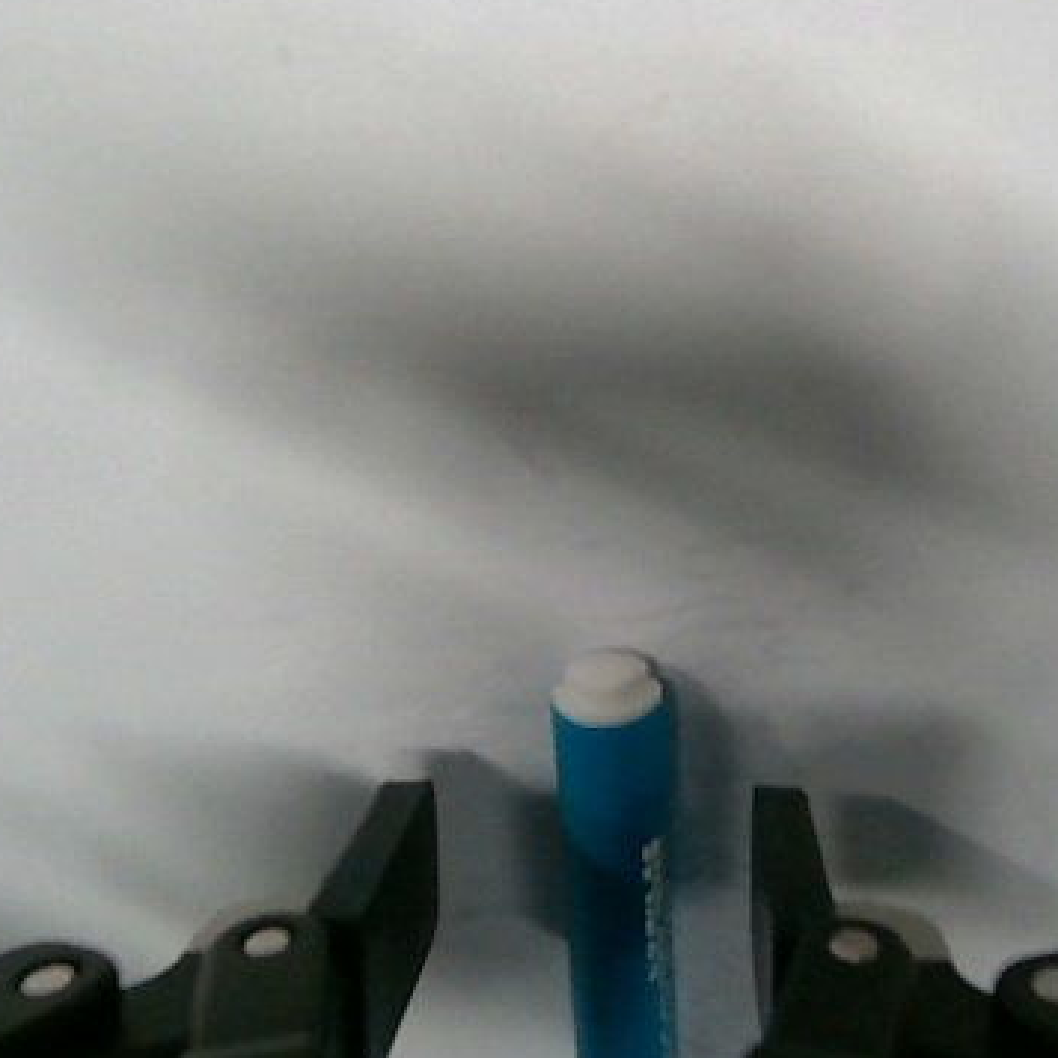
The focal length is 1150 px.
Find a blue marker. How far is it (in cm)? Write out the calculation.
Position in the image: (613, 714)
Edge pixels: (571, 898), (666, 897)
Size in pixels = sqrt((666 - 571)^2 + (898 - 897)^2) = 95 px
Physical size: about 1.3 cm
Distance = focal length * physical size / size in pixels = 1150 * 1.3 / 95 = 15.7 cm
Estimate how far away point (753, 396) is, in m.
0.157
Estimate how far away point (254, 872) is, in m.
0.177
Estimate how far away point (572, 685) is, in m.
0.160
